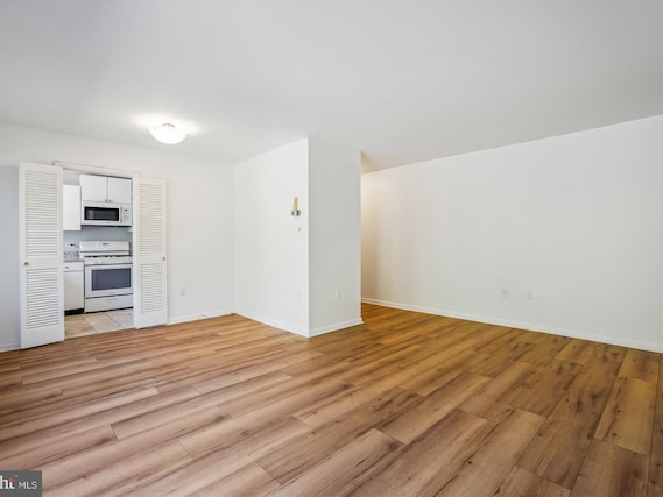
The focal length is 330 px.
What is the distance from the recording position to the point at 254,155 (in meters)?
4.87

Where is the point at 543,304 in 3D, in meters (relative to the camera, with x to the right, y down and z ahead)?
(2.72, 0.71, 4.15)

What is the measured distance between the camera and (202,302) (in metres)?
5.08

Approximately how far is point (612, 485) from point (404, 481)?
995mm

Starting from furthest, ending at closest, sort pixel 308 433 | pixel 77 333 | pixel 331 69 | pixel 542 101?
pixel 77 333 > pixel 542 101 > pixel 331 69 > pixel 308 433

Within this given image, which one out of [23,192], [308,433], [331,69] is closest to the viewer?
[308,433]

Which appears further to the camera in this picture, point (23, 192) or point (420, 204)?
point (420, 204)

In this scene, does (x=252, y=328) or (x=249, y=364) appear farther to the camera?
(x=252, y=328)

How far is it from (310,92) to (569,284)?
147 inches

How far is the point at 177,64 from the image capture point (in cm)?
234

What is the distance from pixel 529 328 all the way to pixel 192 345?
422 centimetres

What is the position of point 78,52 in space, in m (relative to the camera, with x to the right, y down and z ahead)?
(-1.69, -1.31, 2.20)

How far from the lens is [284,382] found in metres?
2.74

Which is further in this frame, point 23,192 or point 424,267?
point 424,267

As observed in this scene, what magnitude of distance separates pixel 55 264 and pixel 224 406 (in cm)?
297

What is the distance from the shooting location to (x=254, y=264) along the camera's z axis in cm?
497

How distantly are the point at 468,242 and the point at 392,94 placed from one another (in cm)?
280

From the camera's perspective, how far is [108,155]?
14.0 feet

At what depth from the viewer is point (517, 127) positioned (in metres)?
3.70

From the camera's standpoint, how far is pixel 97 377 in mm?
2877

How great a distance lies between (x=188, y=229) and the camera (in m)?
4.93

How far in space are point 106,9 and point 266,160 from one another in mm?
2923

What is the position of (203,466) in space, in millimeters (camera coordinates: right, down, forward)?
(-671, 1142, 1718)
